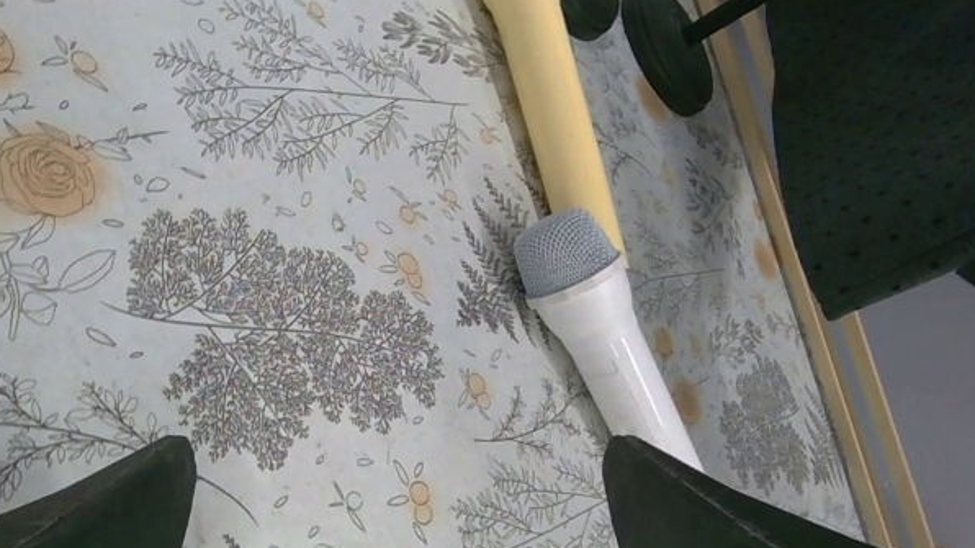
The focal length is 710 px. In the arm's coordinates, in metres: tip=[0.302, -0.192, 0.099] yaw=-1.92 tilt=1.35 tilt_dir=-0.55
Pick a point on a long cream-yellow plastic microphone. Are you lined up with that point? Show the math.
Long cream-yellow plastic microphone: at (542, 85)
Spot straight below the gripper: (207, 504)
Offset right in the image ≈ 0.145 m
Offset up in the image ≈ 0.233 m
Image right, in the arm's axes = (cos(yaw), sin(yaw)) = (cos(-1.92), sin(-1.92)) = (-0.342, -0.940)
Image up, in the arm's axes = (-sin(yaw), cos(yaw)) = (0.940, -0.342)
Move = offset right * image right + offset up * image up = 0.145 * (-0.342, -0.940) + 0.233 * (0.940, -0.342) = (0.169, -0.216) m
Goal = tip + move = (0.302, -0.192) + (0.169, -0.216) = (0.471, -0.408) m
Distance to move = sqrt(0.169^2 + (-0.216)^2) = 0.274 m
Lined up (within 0.02 m)? 0.274 >= 0.02, so no
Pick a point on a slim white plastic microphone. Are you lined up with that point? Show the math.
Slim white plastic microphone: at (607, 347)
Spot straight below the gripper: (207, 504)
Offset right in the image ≈ 0.175 m
Offset up in the image ≈ 0.091 m
Image right, in the arm's axes = (cos(yaw), sin(yaw)) = (cos(-1.92), sin(-1.92)) = (-0.342, -0.940)
Image up, in the arm's axes = (-sin(yaw), cos(yaw)) = (0.940, -0.342)
Move = offset right * image right + offset up * image up = 0.175 * (-0.342, -0.940) + 0.091 * (0.940, -0.342) = (0.026, -0.196) m
Goal = tip + move = (0.302, -0.192) + (0.026, -0.196) = (0.328, -0.388) m
Distance to move = sqrt(0.026^2 + (-0.196)^2) = 0.198 m
Lined up (within 0.02 m)? 0.198 >= 0.02, so no
